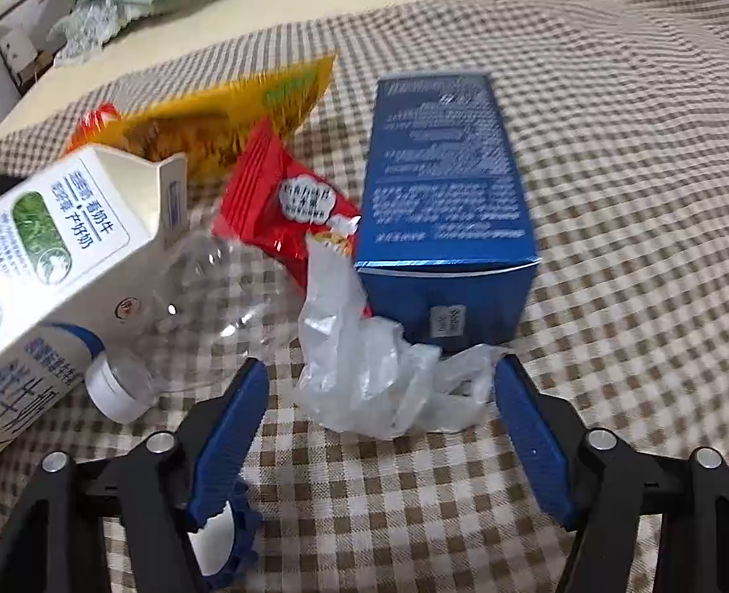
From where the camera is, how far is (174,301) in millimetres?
175

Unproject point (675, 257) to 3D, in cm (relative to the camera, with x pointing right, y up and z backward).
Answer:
(16.0, 1.6, -15.9)

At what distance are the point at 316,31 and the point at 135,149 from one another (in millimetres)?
278

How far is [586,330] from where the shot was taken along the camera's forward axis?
0.151 m

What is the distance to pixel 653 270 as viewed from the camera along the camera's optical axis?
0.519ft

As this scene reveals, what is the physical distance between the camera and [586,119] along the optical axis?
224 millimetres

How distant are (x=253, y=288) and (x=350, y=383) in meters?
0.086

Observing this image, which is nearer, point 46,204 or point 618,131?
point 46,204

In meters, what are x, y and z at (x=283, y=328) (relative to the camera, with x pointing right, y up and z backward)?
(-0.036, -0.014, -0.172)

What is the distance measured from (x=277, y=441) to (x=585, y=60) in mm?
374

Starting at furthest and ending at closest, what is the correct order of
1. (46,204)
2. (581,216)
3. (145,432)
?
(581,216) → (145,432) → (46,204)

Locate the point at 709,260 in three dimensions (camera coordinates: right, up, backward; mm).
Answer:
(184, 14, -153)

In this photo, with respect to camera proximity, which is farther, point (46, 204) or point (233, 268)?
point (233, 268)

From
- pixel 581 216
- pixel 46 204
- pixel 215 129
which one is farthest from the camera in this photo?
pixel 215 129

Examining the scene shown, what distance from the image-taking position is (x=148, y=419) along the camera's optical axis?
154 millimetres

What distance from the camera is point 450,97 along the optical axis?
0.173 meters

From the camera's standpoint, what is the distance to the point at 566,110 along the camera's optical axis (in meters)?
0.233

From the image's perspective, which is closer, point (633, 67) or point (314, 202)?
point (314, 202)

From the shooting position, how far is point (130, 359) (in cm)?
15.1

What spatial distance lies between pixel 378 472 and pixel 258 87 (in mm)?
217

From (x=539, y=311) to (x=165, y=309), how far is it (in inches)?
6.59

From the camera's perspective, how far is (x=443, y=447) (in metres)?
0.136

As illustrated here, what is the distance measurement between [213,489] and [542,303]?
145mm
